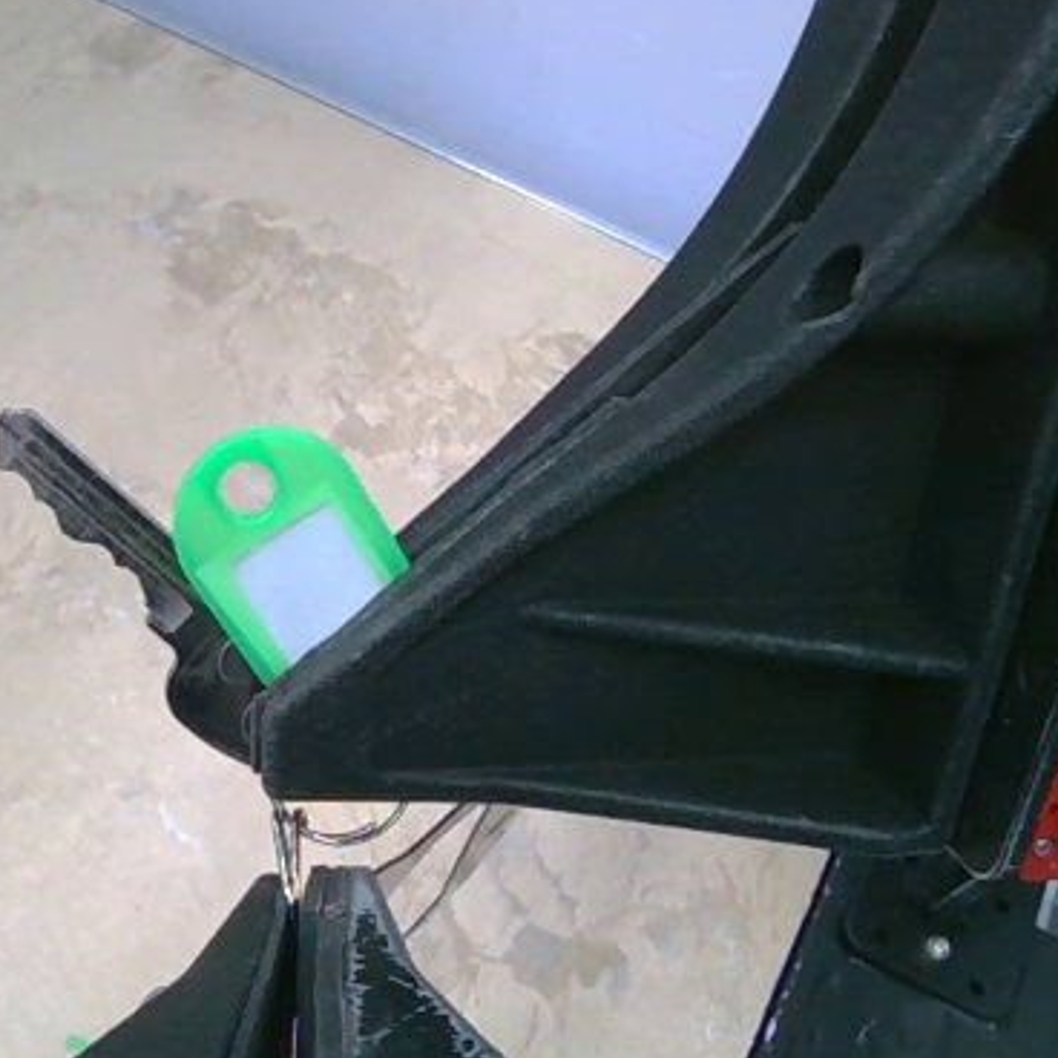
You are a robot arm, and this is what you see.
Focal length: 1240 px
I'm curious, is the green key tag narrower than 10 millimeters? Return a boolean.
false
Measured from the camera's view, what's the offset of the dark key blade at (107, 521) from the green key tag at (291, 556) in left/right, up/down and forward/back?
left: 21 millimeters, then up: 4 millimeters, then back: 0 millimeters
